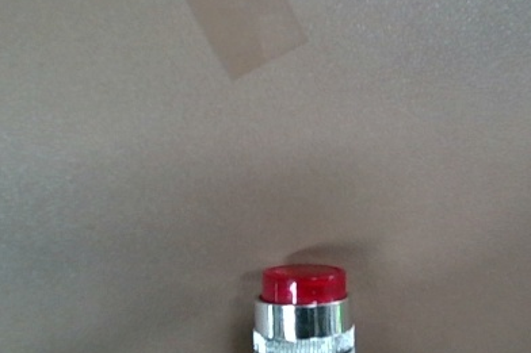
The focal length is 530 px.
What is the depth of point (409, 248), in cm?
15.7
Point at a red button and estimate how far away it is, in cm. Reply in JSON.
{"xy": [291, 283], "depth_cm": 14.3}
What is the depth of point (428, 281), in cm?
16.0
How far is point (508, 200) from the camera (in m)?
0.156
